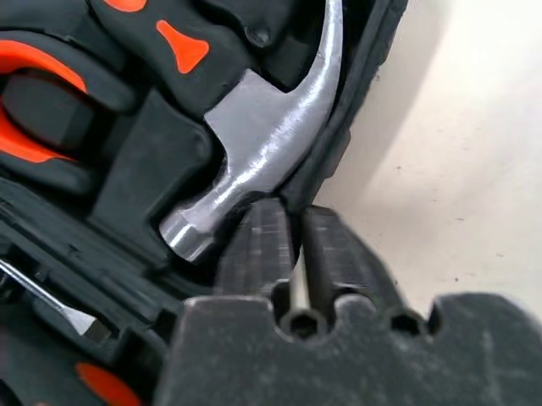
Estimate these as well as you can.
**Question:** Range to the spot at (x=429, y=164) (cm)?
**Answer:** 12.7 cm.

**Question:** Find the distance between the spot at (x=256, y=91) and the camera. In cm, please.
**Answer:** Around 10.7 cm.

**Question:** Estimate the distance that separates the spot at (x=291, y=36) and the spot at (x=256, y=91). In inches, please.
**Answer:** approx 1.0 in

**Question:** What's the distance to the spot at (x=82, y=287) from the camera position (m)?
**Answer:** 0.117 m, roughly.

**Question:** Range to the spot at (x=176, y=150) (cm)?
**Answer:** It's roughly 11.3 cm from the lens.

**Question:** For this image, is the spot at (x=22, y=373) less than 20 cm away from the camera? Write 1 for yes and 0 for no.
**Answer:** 1

